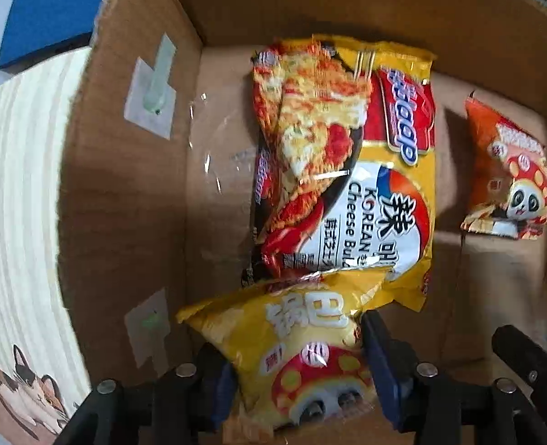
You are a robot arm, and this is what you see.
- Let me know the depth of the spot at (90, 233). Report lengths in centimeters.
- 8.7 centimeters
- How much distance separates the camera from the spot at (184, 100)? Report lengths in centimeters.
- 15.2 centimeters
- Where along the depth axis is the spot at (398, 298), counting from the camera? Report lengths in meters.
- 0.153 meters
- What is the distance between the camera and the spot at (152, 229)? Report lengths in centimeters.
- 13.5 centimeters
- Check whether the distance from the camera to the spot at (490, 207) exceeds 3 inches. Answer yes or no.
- Yes
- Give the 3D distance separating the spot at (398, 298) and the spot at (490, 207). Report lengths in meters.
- 0.082 meters
